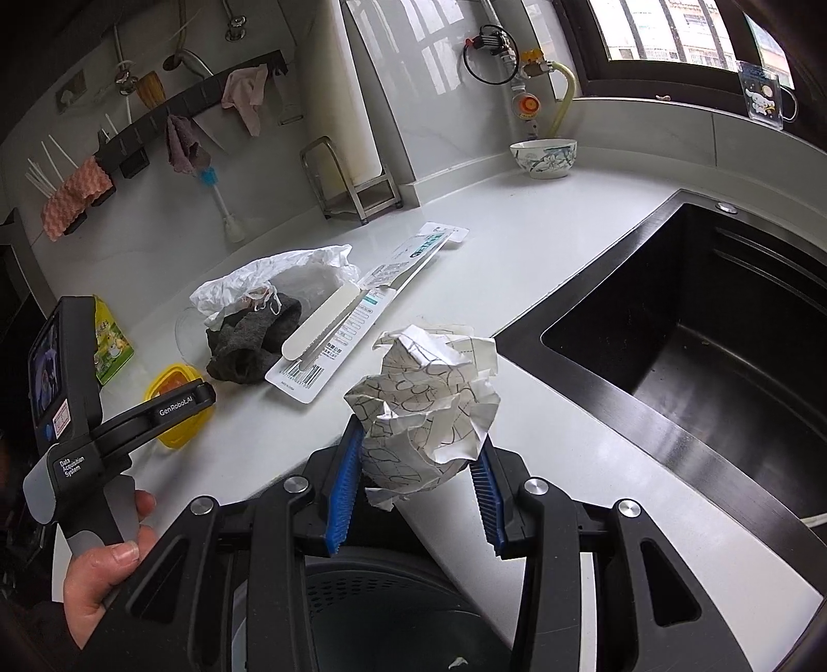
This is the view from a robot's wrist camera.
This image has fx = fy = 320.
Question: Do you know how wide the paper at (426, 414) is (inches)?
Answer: 1.7

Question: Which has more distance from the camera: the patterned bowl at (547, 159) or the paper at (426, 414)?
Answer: patterned bowl

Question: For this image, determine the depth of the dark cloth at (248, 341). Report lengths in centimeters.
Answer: 19.8

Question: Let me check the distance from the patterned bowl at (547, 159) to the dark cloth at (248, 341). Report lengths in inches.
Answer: 18.5

